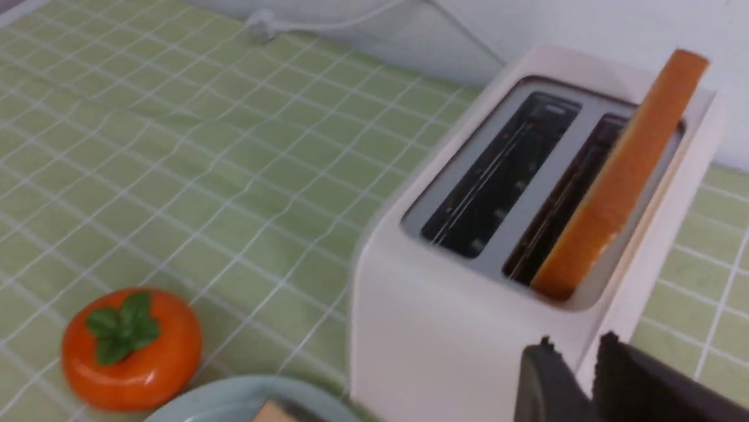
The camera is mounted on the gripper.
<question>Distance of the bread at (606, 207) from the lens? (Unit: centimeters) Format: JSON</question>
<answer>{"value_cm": 22.3}</answer>
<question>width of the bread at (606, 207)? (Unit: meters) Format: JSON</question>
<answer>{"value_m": 0.017}</answer>
